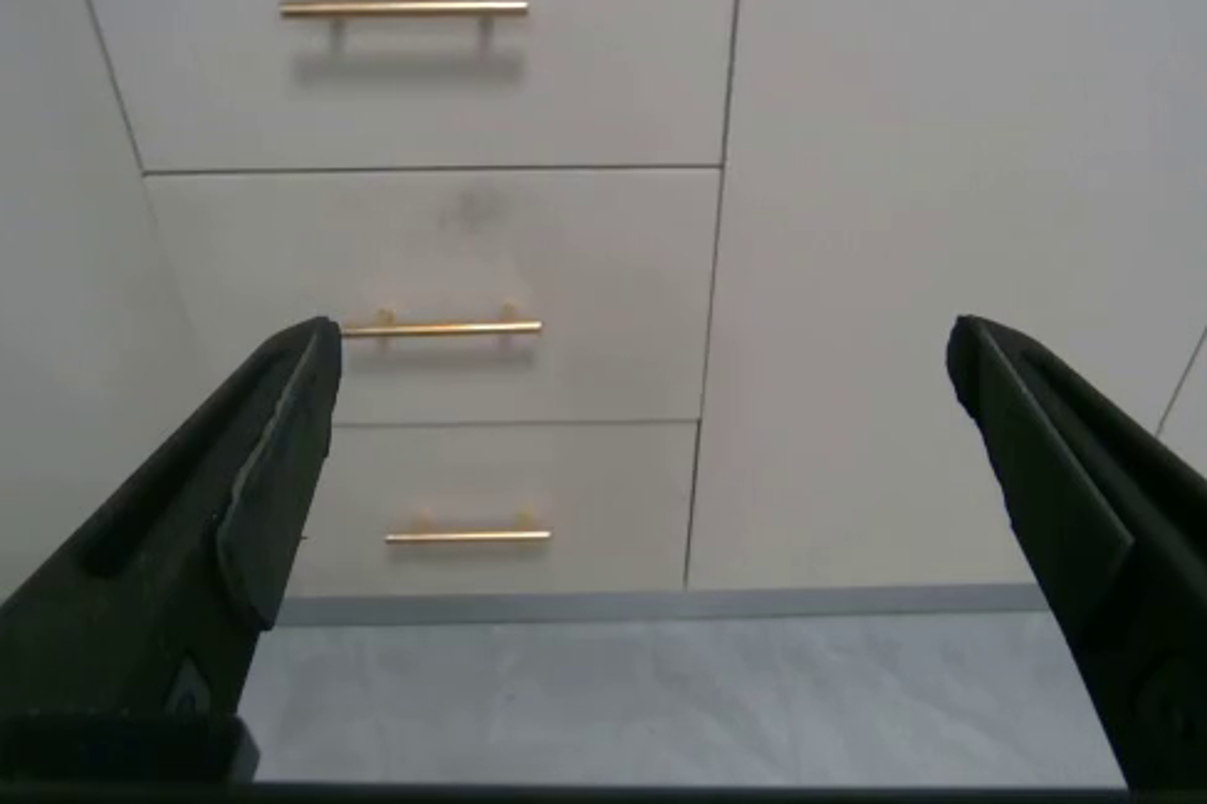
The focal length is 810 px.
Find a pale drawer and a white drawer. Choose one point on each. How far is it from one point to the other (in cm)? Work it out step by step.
Pale drawer: at (580, 246), depth ~ 60.6 cm
White drawer: at (580, 85), depth ~ 53.8 cm
Offset across the image ~ 9.8 cm
Depth offset = 60.6 - 53.8 = 6.8 cm
Distance = sqrt(offset across the image**2 + depth offset**2) = sqrt(9.8**2 + 6.8**2) = 11.9 cm
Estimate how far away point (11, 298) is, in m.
0.625
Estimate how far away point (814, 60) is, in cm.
53.2
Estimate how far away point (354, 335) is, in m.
0.636
